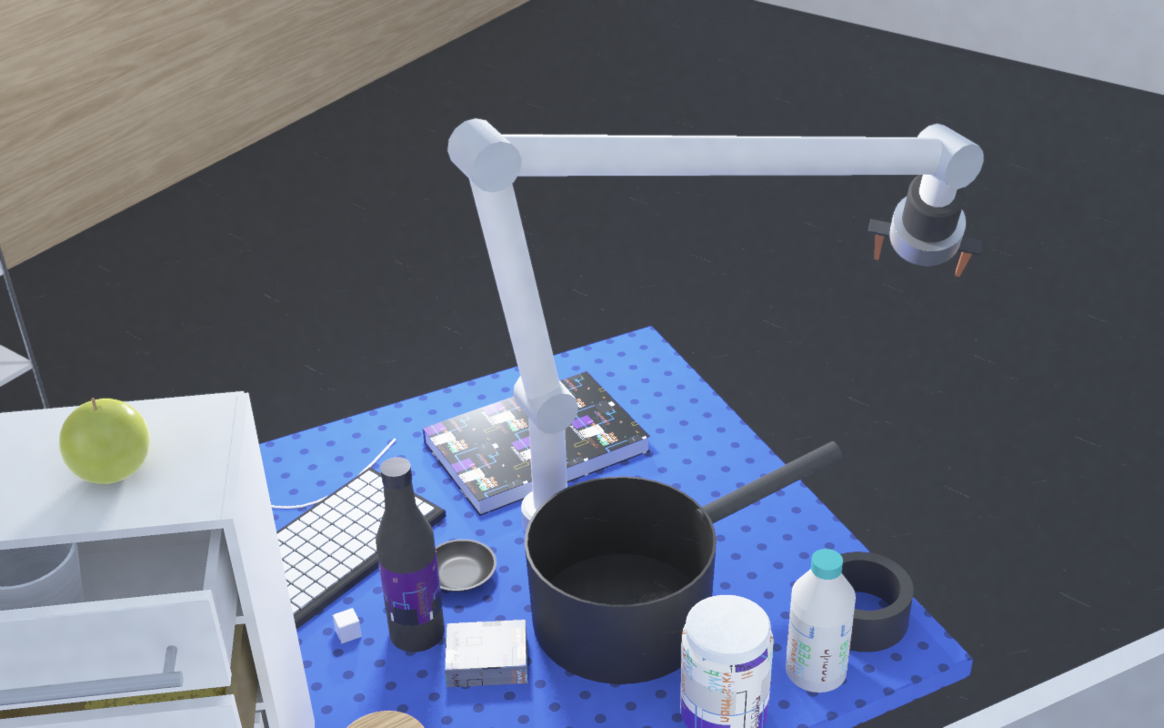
depth of the point at column 260, row 33 relative to the bottle near column 820, row 625, how much more
(in meters) Number only.

2.61

What's the camera's distance to the pot near column 630, row 564? (in meters) Number only.

1.61

Give an estimate of the distance between the bottle near column 820, row 625 and the book near column 502, row 444. (in meters) Number only.

0.52

Does the block near column 346, row 625 appear deeper in the image than the book near column 502, row 444? Answer yes or no.

No

depth of the point at column 1051, row 476
(in meters) Number only.

2.83

I want to know how far the point at column 563, row 586 is from the camera. (in meters) Number only.

1.58

Camera distance of the point at column 5, row 558? (in meters) Number only.

1.09

Is the point at column 727, row 640 nearer than 2 m to the camera or not? Answer yes or no.

Yes

